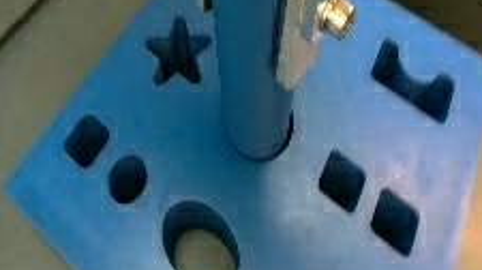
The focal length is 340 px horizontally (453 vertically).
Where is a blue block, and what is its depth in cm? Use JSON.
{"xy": [358, 223], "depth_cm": 18.3}
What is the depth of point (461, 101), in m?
0.21
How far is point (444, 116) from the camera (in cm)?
21.4
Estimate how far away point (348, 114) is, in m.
0.21
